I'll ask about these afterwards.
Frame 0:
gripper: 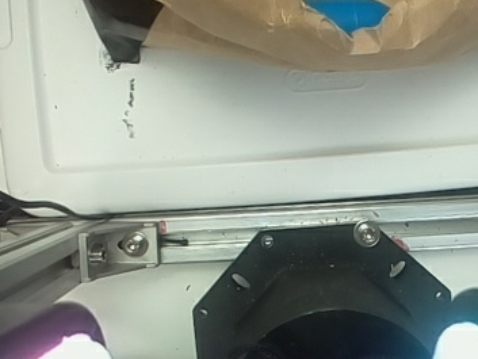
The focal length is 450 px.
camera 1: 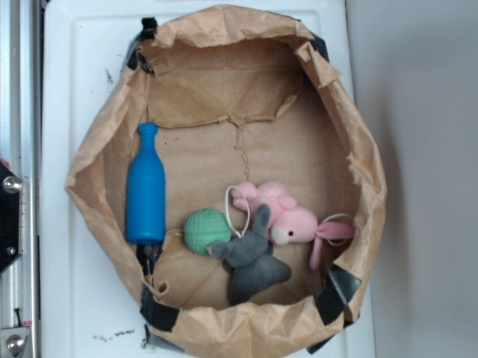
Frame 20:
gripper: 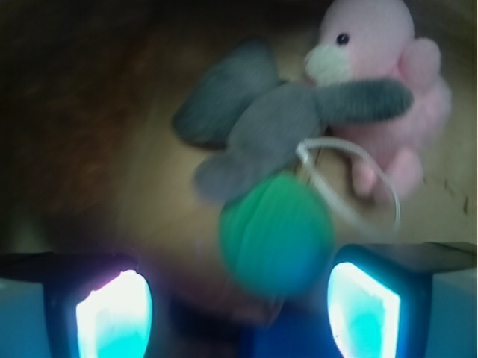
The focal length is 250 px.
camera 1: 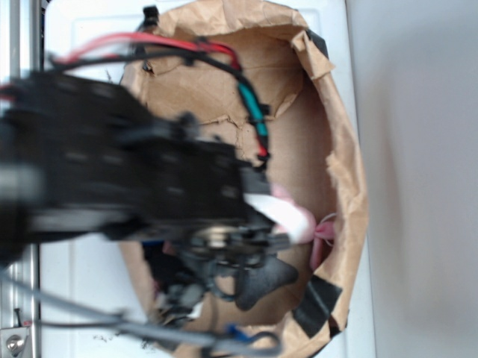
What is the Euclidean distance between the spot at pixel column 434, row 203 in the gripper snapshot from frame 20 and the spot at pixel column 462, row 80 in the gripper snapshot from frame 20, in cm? 5.6 centimetres.
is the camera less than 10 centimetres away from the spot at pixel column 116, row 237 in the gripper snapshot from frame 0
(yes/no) No.
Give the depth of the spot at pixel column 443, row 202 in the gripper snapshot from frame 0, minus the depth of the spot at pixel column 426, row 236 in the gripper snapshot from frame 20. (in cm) 17.3 centimetres.
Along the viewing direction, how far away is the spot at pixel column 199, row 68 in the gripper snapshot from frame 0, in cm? 28.2 centimetres.
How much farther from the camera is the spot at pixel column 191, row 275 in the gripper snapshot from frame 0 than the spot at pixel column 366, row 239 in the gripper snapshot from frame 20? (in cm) 19.2 centimetres.
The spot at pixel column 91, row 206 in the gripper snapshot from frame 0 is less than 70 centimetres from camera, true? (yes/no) Yes.
